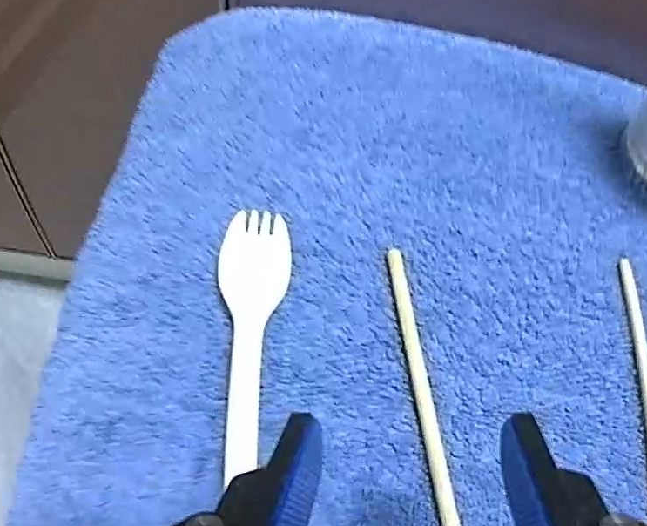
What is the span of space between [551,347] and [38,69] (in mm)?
435

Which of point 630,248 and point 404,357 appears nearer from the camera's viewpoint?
point 404,357

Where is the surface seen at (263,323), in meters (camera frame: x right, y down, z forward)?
(-0.022, 0.022, 0.197)

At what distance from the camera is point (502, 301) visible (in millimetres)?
217

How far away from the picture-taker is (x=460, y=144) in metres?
0.266

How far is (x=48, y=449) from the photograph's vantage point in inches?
6.65

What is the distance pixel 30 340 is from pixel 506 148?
678mm

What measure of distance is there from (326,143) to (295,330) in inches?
4.00

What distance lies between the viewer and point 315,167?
25.0 cm

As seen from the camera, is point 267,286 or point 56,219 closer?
point 267,286

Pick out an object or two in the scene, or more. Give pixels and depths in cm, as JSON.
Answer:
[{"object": "blue towel", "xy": [507, 151], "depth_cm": 26.8}, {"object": "wooden chopstick", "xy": [437, 482], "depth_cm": 17.0}, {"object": "white fork", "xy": [248, 360], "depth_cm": 18.8}]

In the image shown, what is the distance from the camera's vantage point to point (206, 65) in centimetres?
28.6

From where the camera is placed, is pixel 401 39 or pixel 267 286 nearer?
pixel 267 286

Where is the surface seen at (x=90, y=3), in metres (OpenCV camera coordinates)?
(-0.178, -0.189, 0.336)

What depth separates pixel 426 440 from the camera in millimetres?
180

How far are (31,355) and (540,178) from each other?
683 millimetres

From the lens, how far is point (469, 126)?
0.902ft

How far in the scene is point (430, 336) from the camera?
0.206 metres
